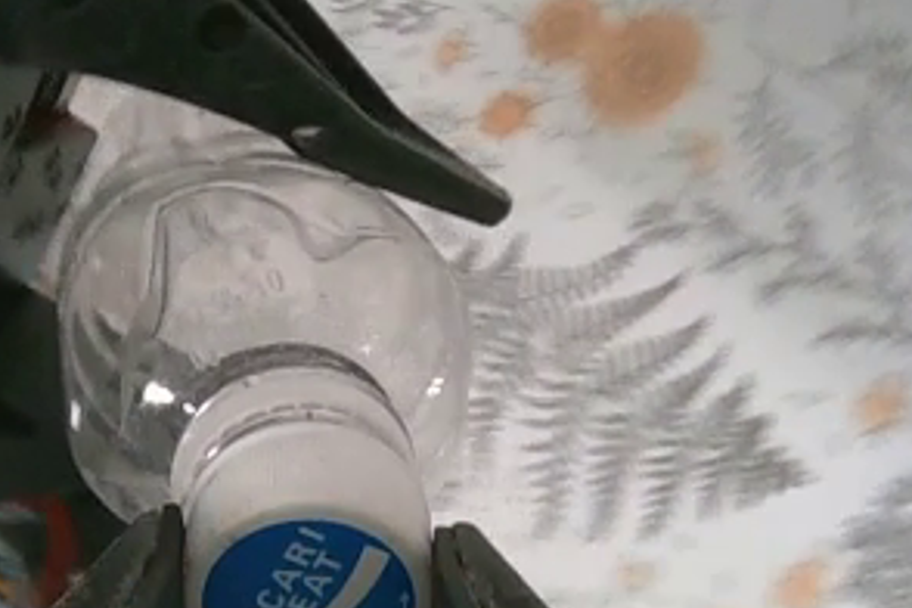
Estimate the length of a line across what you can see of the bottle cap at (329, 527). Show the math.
Physical size ≈ 2.8 cm
Endpoints: (187, 542), (431, 518)
Size in the image = √((431 − 187)² + (542 − 518)²) = 245 px
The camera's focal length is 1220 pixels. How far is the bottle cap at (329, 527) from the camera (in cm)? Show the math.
Distance from the camera = focal length × physical size ÷ size in the image = 1220 × 2.8 ÷ 245 = 13.9 cm
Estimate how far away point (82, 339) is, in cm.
19.8
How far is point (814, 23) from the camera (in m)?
0.403
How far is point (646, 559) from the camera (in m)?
0.389
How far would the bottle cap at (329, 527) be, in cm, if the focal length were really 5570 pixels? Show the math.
Distance from the camera = focal length × physical size ÷ size in the image = 5570 × 2.8 ÷ 245 = 63.7 cm
